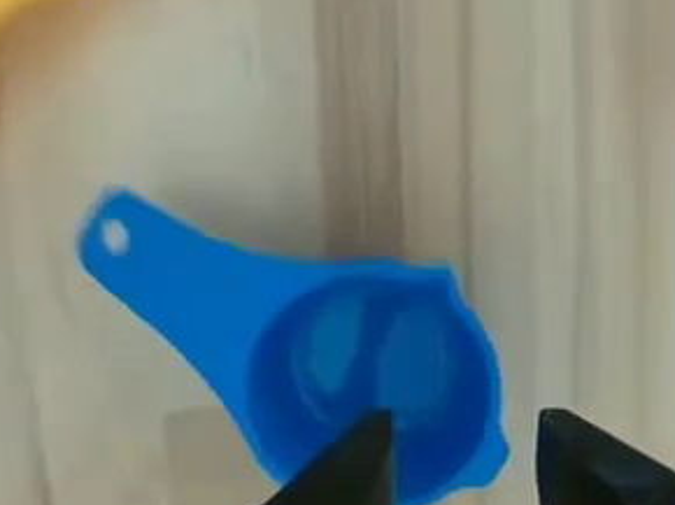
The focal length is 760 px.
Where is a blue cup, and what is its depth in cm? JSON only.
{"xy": [366, 375], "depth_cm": 26.2}
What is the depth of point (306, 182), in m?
0.264
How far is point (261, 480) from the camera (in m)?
0.287
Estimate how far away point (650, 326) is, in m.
0.277
